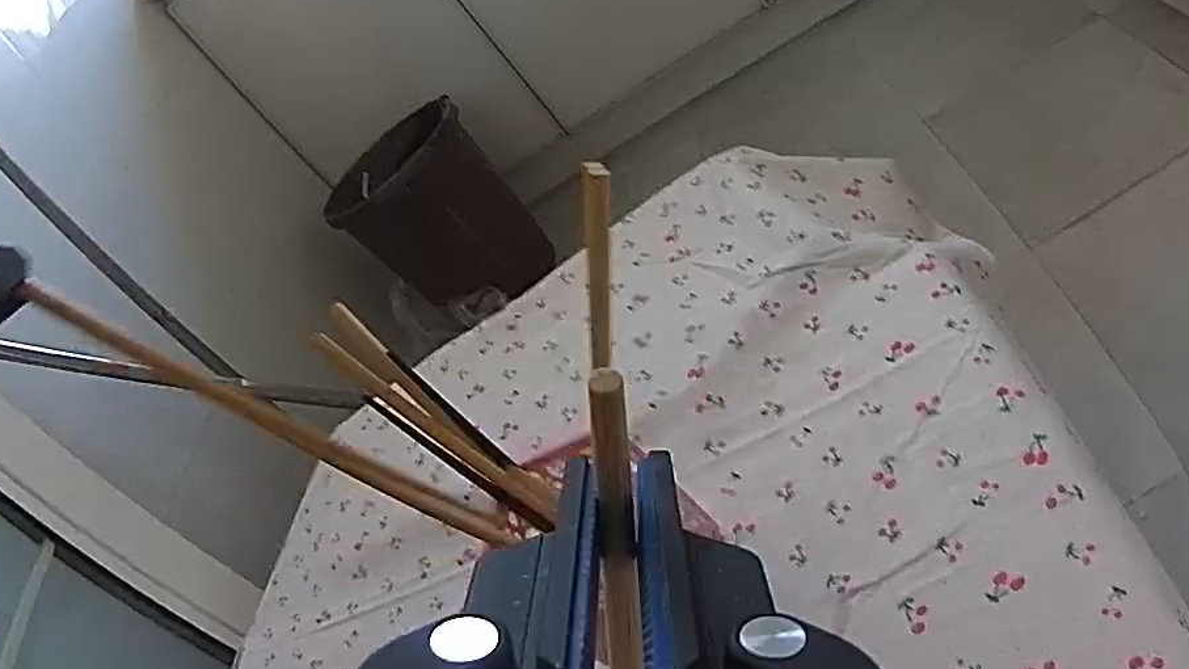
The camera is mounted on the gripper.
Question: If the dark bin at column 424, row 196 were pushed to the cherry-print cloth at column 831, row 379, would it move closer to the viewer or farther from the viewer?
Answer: Closer.

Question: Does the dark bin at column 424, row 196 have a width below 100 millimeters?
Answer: No.

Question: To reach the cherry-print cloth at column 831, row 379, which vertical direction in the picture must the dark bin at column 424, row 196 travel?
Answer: Down.

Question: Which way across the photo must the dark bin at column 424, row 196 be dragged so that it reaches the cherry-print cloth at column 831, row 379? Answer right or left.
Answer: Right.

